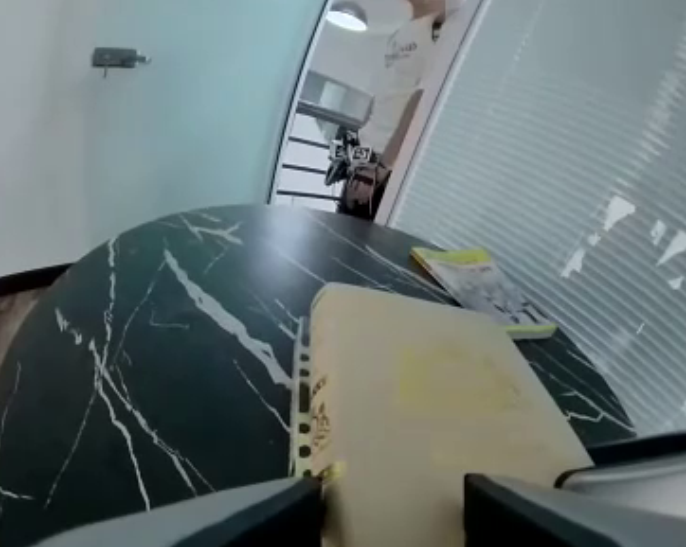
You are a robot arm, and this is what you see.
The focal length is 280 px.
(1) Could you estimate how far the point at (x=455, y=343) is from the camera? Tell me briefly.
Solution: Around 0.142 m.
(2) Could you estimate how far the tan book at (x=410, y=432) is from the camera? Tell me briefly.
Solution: Around 0.101 m.
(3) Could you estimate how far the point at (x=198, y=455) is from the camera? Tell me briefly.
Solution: Around 0.148 m.
